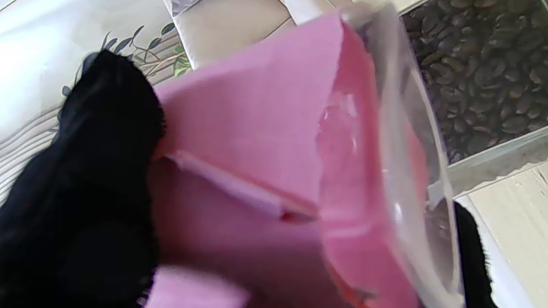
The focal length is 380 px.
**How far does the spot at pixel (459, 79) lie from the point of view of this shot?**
18.6 centimetres

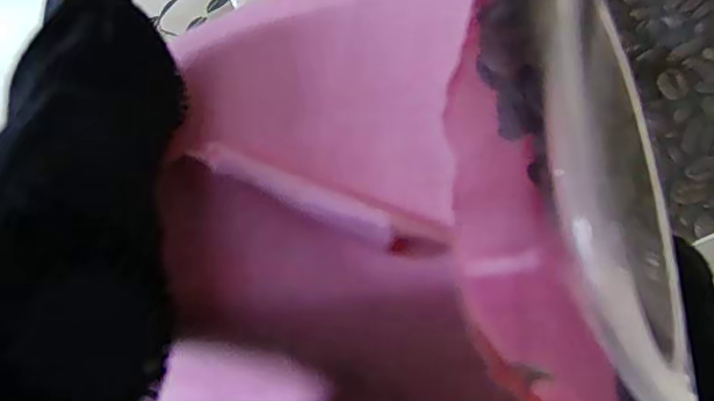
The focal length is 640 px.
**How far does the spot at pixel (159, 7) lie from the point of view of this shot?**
86.3 centimetres

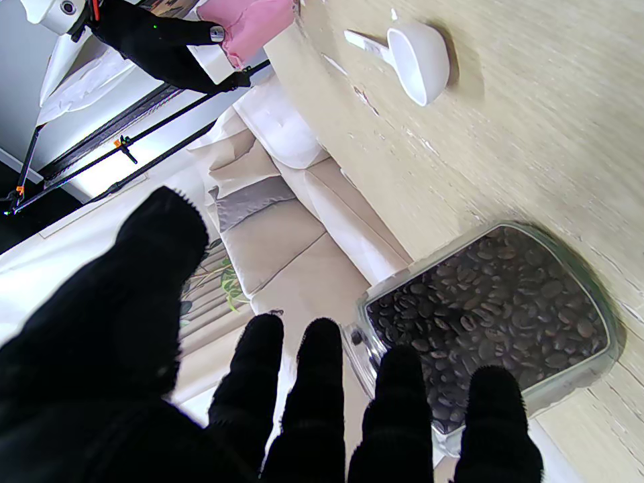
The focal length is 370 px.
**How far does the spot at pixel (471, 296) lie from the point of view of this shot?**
21.6 centimetres

